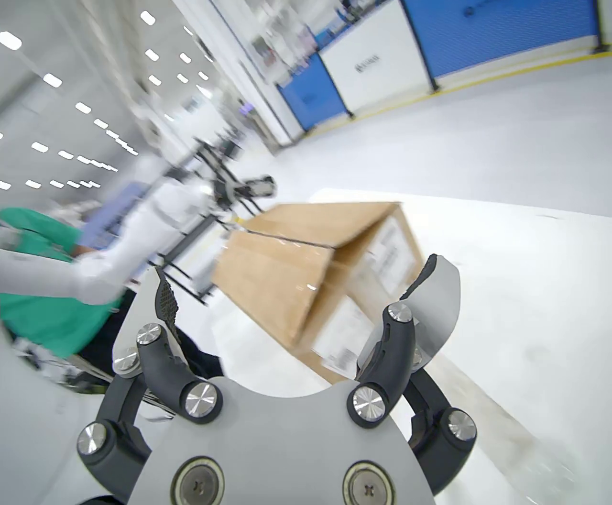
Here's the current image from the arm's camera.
the surface at (450, 428) depth estimate (inches): 2.5
the surface at (475, 404) vs the surface at (396, 89) nearer camera: surface at (475, 404)
deeper object, the surface at (263, 102) vs the surface at (361, 193): surface at (263, 102)
measured distance the surface at (496, 410) to the surface at (154, 114) (inches): 244.5
lens-to-surface at (154, 114) distance (inches): 185.8
depth to the surface at (496, 410) (inches): 8.7
